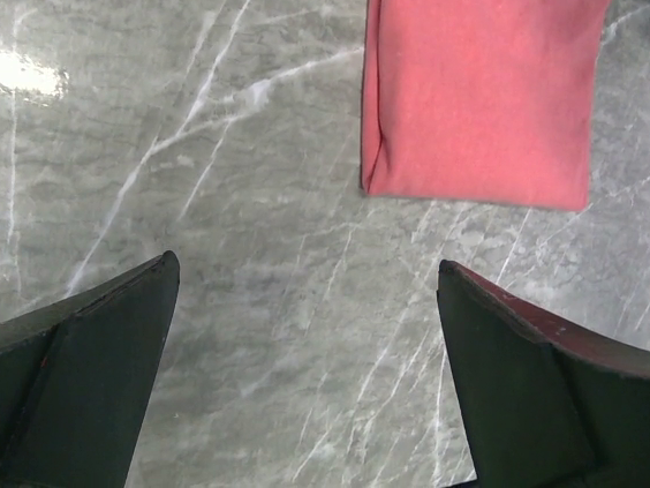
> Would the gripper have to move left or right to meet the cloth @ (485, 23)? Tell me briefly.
Compared with the jaws, the cloth @ (485, 23) is off to the right.
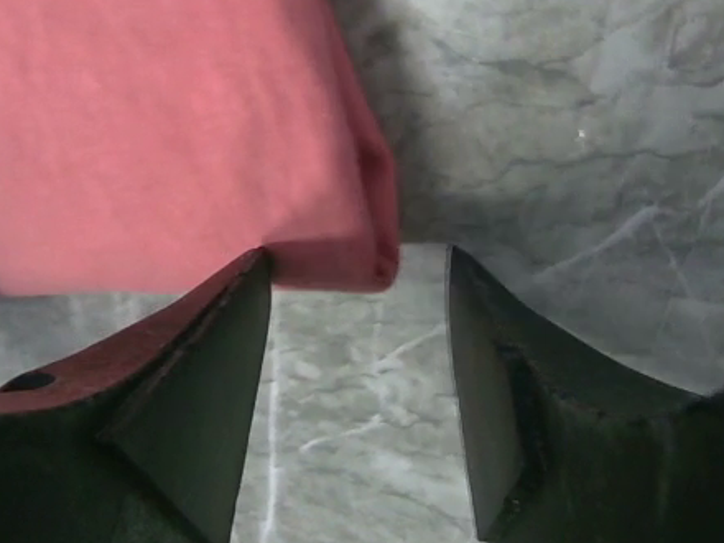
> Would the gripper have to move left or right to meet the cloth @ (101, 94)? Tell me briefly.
Compared with the jaws, the cloth @ (101, 94) is off to the left.
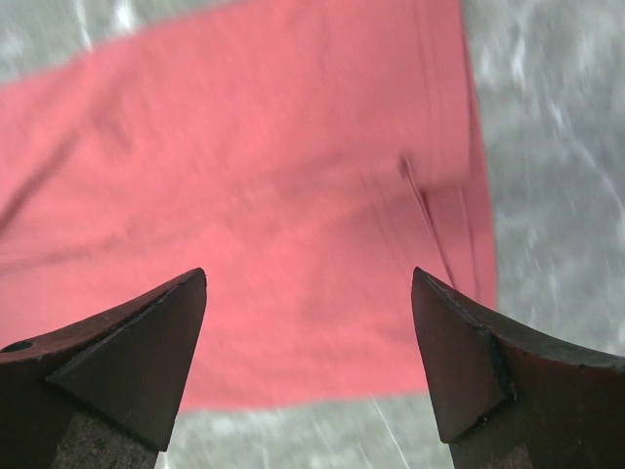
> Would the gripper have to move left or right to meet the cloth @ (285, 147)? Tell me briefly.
Compared with the jaws, the cloth @ (285, 147) is off to the left.
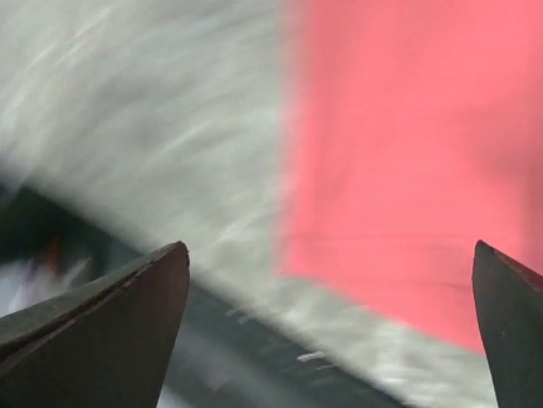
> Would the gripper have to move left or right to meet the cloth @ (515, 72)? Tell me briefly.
Compared with the jaws, the cloth @ (515, 72) is off to the right.
